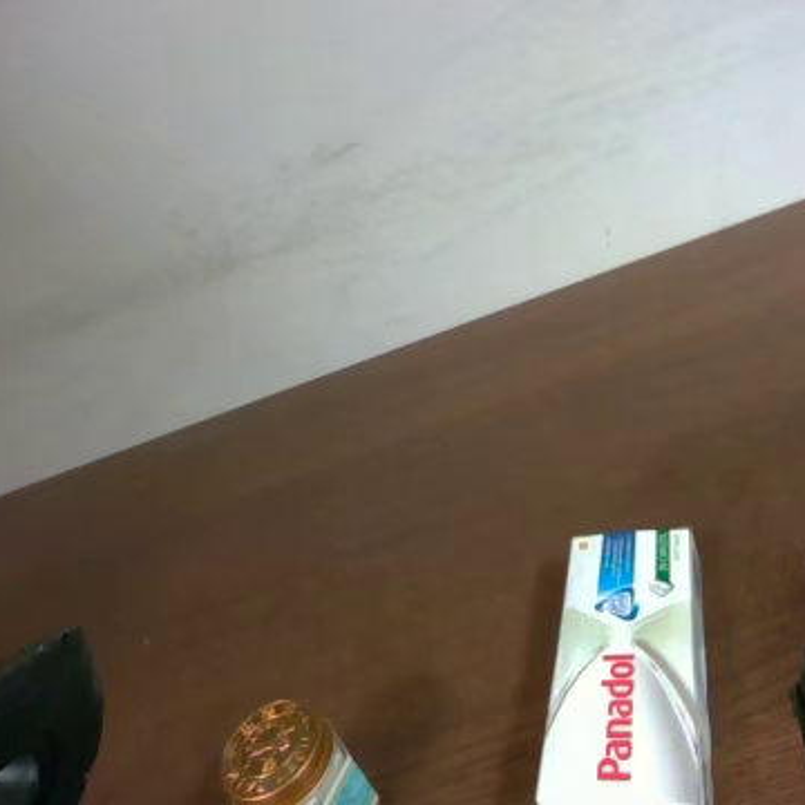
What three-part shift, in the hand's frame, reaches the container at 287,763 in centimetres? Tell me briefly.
5.2 cm left, 13.0 cm down and 8.4 cm forward, gripper frame.
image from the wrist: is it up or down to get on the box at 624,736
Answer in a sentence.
It has to go down to point at the box at 624,736.
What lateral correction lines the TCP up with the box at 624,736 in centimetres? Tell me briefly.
Best guess: 5.6 cm right.
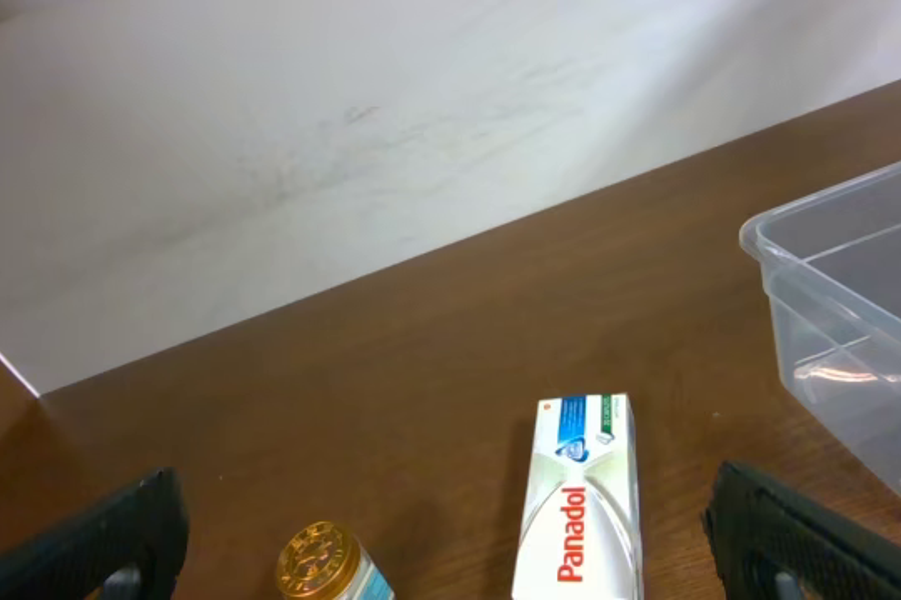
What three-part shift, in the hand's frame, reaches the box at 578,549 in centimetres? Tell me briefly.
5.6 cm right, 12.7 cm down and 9.2 cm forward, gripper frame.
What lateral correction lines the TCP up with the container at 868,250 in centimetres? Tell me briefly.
Best guess: 21.9 cm right.
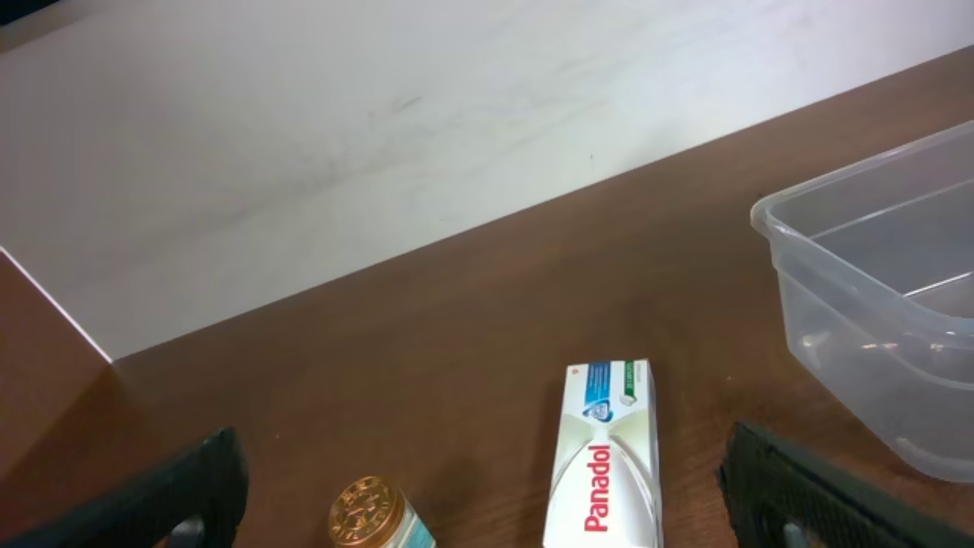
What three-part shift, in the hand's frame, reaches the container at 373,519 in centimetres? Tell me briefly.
5.2 cm left, 13.1 cm down and 8.5 cm forward, gripper frame.
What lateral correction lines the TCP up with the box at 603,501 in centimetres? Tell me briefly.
Best guess: 5.6 cm right.
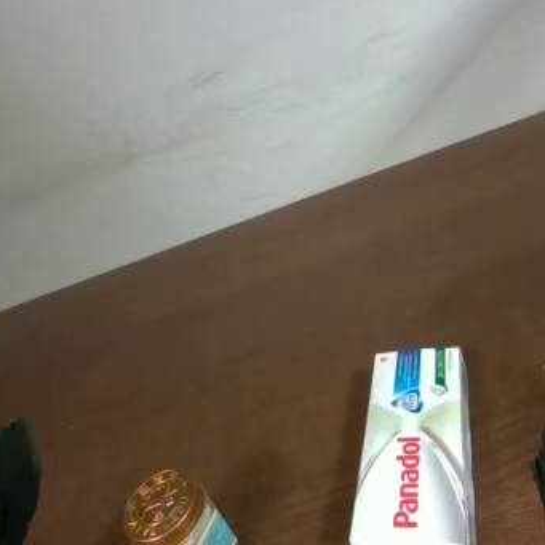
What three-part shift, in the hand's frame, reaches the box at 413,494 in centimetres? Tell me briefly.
5.6 cm right, 12.7 cm down and 9.3 cm forward, gripper frame.
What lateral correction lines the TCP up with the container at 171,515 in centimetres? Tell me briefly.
Best guess: 5.2 cm left.
